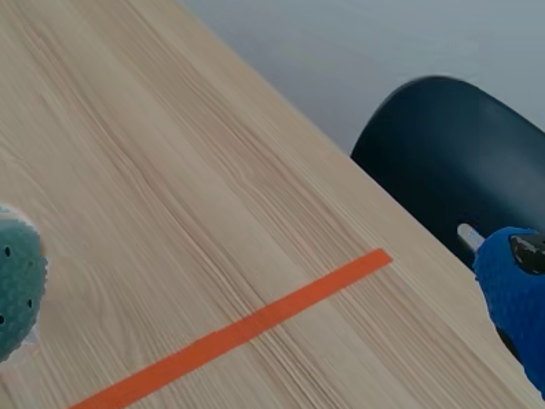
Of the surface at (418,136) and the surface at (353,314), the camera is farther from the surface at (418,136).
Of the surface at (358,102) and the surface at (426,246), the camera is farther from the surface at (358,102).
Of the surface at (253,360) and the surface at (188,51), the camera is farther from the surface at (188,51).
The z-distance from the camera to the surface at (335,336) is 438 mm.
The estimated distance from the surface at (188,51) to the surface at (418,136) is 310 mm.
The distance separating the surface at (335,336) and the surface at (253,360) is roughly 72 mm.
